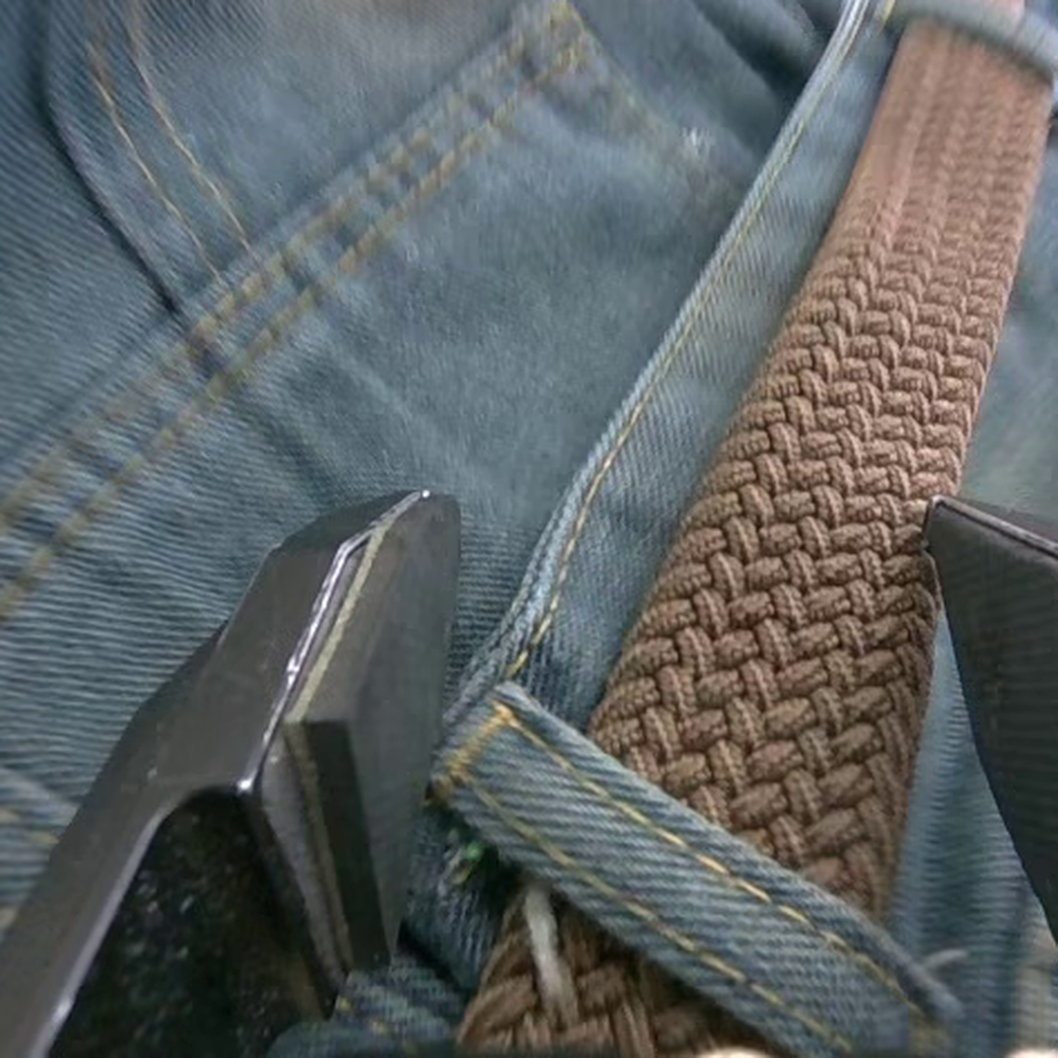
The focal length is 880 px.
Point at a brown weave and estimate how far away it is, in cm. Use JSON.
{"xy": [768, 683], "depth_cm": 8.6}
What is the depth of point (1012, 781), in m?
0.08
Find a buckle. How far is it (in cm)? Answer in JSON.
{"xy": [227, 873], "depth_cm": 5.7}
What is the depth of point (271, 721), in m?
0.06
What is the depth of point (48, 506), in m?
0.08
